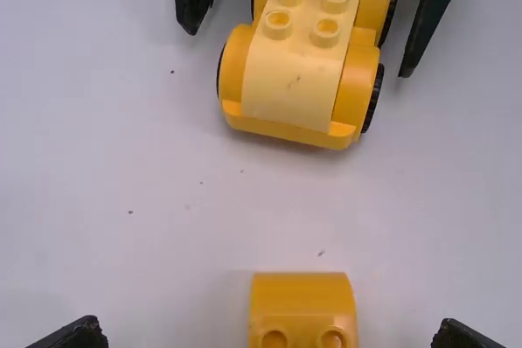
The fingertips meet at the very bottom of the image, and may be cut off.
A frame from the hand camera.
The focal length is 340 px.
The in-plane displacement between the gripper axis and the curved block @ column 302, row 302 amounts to 10 mm right and 4 mm up.
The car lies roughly 83 mm from the fingertips.
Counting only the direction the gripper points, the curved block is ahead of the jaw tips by 10 mm.
